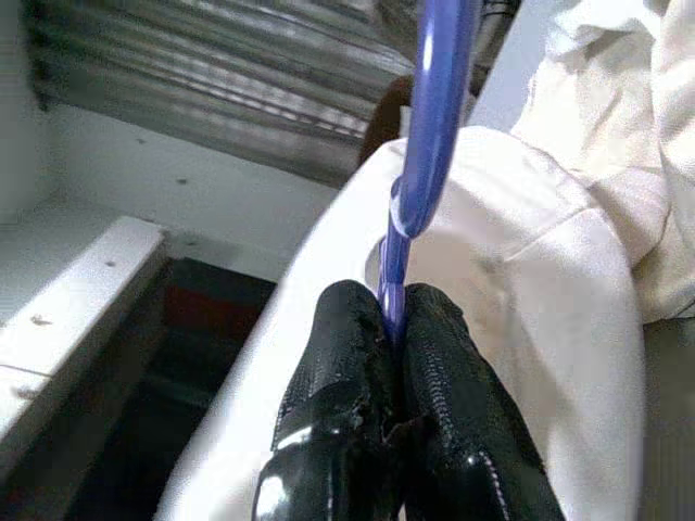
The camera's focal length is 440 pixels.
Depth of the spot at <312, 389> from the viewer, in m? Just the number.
0.062
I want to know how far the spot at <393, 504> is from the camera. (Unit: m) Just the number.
0.058
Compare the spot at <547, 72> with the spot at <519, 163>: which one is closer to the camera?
spot at <519, 163>
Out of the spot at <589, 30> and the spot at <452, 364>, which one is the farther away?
spot at <589, 30>
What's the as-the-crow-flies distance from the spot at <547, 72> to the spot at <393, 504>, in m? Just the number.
0.351
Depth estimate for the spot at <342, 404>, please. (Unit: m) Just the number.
0.058
